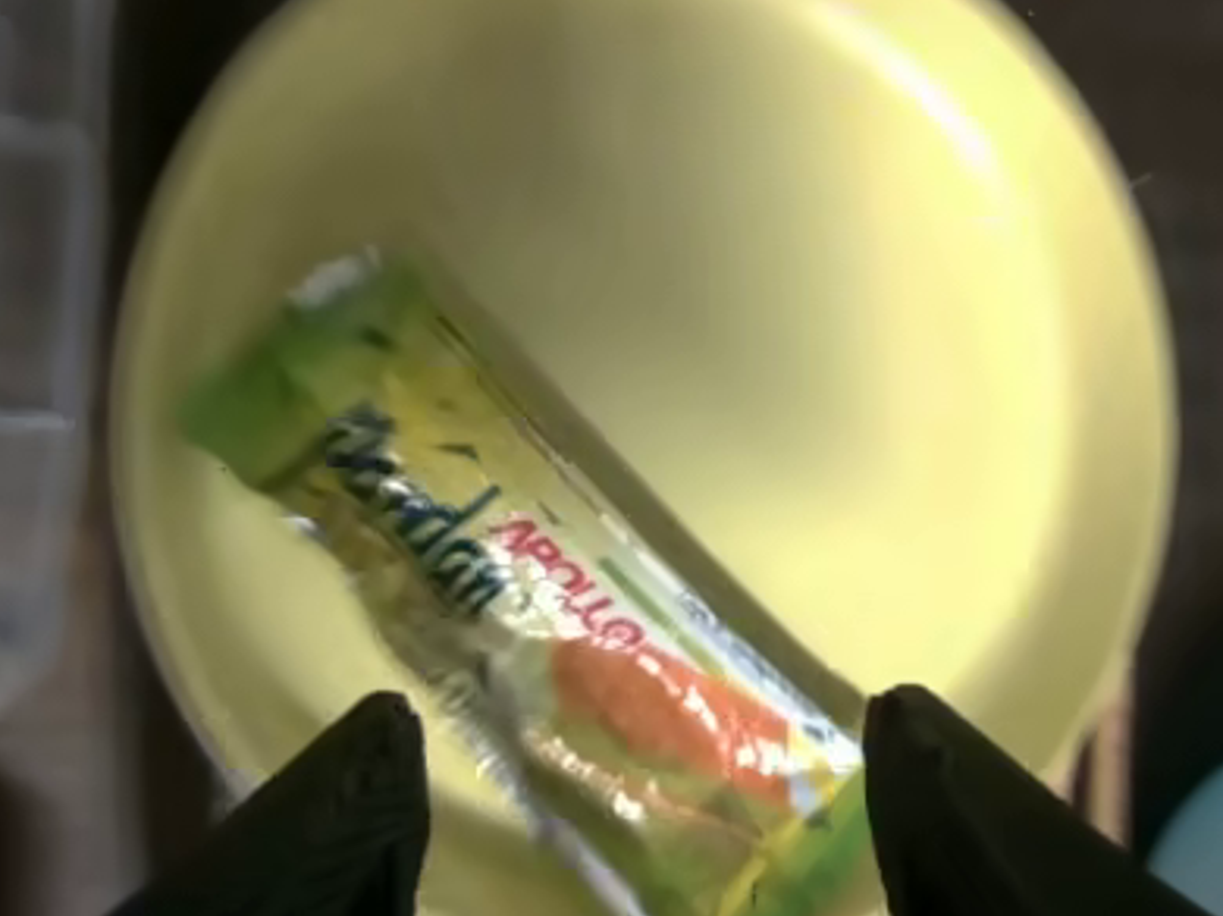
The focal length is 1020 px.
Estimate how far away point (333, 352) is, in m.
0.160
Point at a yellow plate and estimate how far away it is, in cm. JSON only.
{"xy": [729, 142], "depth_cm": 19.1}
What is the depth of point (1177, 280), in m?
0.228
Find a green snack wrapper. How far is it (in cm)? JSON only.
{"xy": [678, 773], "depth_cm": 17.7}
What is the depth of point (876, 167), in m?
0.196
